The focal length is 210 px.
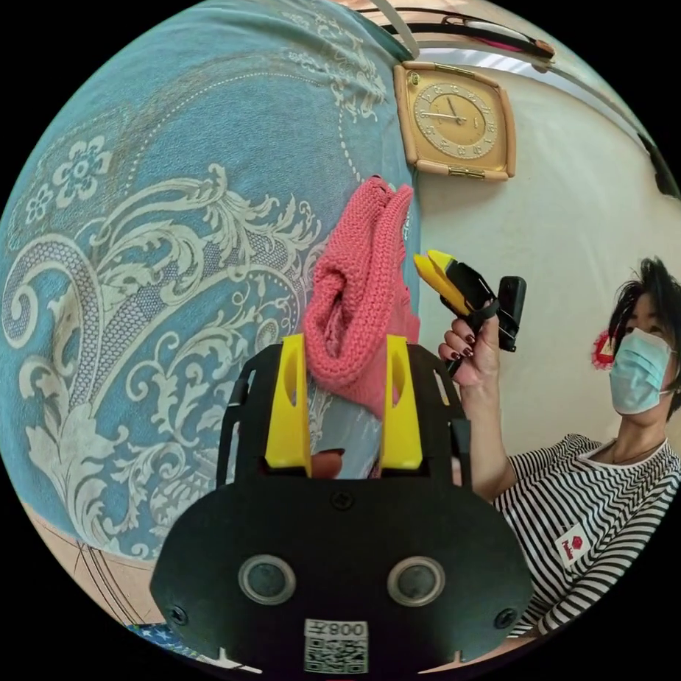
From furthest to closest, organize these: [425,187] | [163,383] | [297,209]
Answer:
[425,187] > [297,209] > [163,383]

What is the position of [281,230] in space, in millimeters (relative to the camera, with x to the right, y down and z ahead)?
(-63, -119, 199)

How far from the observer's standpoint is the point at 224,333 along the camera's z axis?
0.169 metres

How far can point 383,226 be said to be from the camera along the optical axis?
0.930 feet

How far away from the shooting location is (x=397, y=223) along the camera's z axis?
297 mm

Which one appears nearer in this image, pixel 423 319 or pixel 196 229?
pixel 196 229

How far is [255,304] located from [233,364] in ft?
0.203

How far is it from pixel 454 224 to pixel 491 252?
20.4 centimetres

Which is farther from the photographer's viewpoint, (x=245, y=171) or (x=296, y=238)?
(x=296, y=238)

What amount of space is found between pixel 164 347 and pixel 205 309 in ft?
0.147

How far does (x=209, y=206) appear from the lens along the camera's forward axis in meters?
0.124

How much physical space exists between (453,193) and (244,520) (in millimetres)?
1008

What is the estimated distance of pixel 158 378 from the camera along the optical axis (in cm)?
11.8

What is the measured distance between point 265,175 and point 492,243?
3.054 ft

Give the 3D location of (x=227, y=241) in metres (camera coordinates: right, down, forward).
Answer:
(-0.096, -0.085, 0.150)

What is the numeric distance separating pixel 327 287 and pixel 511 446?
233.1 centimetres

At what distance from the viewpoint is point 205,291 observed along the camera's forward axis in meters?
0.143

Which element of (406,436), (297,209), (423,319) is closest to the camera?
(406,436)

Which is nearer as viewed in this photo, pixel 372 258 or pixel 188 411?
pixel 188 411

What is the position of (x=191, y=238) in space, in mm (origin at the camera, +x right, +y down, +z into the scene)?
(-112, -77, 120)

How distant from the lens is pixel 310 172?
0.208 m

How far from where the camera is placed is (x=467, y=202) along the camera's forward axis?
638 mm

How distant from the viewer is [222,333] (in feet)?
0.547
